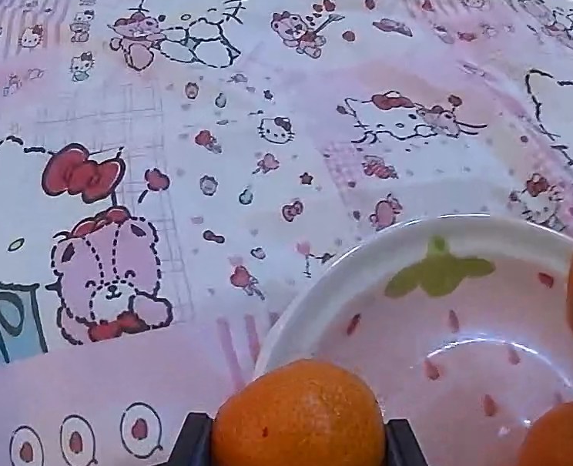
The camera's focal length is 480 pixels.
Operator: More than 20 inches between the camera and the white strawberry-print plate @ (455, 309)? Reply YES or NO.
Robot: NO
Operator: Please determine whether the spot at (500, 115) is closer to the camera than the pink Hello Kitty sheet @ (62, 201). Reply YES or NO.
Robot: NO
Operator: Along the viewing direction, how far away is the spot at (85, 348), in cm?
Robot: I'd estimate 15.0 centimeters.
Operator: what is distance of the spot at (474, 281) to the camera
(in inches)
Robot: The depth is 7.4 inches.
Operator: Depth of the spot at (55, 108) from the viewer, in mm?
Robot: The spot at (55, 108) sits about 234 millimeters away.
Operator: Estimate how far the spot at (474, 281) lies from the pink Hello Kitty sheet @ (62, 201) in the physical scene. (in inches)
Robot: roughly 7.1 inches
